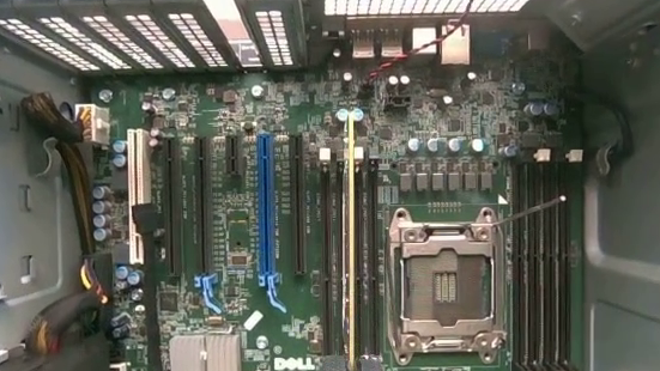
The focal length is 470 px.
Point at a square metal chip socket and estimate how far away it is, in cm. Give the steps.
Pixel: (443, 285)
Opposite edges: (445, 223), (447, 353)
Span in pixels = sqrt((447 - 445)^2 + (353 - 223)^2) = 130 px
Physical span ≈ 8.4 cm
Distance = focal length * physical span / span in pixels = 470 * 8.4 / 130 = 30.4 cm
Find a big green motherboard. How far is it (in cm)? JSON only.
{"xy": [234, 237], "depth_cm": 31.0}
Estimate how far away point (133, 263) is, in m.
0.297
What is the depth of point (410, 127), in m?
0.307
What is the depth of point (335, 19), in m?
0.273
